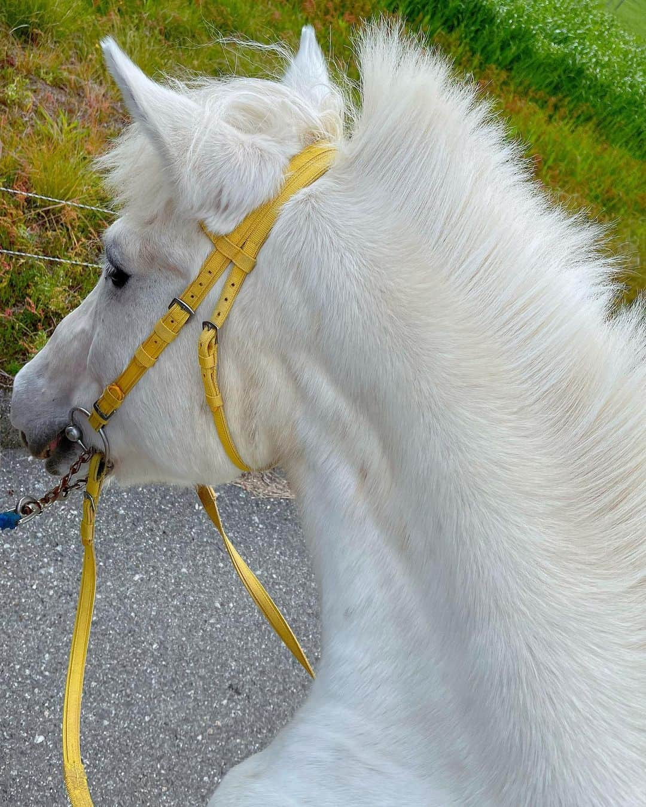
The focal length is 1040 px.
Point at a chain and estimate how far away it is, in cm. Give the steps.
Location: (55, 491)
Opposite edges: (20, 519), (93, 453)
Size in the image = √((93 − 20)² + (519 − 453)²) = 98 px
True size ≈ 11.5 cm
Distance = focal length × true size / size in the image = 1040 × 11.5 / 98 = 122.0 cm
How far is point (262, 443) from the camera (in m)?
1.019
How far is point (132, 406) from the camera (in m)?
1.067
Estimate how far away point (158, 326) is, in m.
1.015
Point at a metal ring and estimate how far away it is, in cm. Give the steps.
Location: (98, 430)
Opposite edges: (72, 407), (110, 463)
Size in the image = √((110 − 72)² + (463 − 407)²) = 68 px
True size ≈ 7.3 cm
Distance = focal length × true size / size in the image = 1040 × 7.3 / 68 = 111.6 cm
